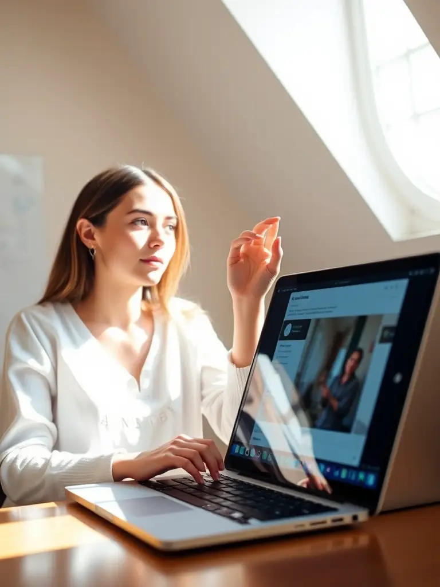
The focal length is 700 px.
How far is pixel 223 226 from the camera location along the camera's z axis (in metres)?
2.47

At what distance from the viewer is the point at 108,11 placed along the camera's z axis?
2.29 m

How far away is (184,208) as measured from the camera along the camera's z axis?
2.44 m

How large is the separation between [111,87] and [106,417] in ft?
4.12

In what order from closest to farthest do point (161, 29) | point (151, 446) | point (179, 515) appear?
point (179, 515) < point (151, 446) < point (161, 29)

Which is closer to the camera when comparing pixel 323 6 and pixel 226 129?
pixel 323 6

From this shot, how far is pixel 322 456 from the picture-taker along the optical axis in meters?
0.84

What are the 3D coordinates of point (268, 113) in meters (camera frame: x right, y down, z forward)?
(0.14, -0.50, 1.95)

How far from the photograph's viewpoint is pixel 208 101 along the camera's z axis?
7.13 ft

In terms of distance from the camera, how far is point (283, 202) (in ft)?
7.07

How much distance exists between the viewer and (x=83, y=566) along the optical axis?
0.67 m

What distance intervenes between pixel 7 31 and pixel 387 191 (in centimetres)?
130

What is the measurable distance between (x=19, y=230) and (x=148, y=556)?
1.72 metres

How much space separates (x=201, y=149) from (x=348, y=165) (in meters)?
0.71

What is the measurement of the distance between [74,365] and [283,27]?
1.02 meters

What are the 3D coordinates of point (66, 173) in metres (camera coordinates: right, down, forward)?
(-0.50, -0.39, 2.29)

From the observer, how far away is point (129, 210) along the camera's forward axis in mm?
1752

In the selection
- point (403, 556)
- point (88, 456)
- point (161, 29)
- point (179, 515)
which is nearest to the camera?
point (403, 556)

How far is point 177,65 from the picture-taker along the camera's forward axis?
7.13 ft

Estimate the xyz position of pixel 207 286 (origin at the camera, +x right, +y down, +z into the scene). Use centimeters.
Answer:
(-4, -3, 247)

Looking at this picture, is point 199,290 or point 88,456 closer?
point 88,456

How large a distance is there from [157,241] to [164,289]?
24 cm

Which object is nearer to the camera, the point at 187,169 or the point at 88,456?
the point at 88,456
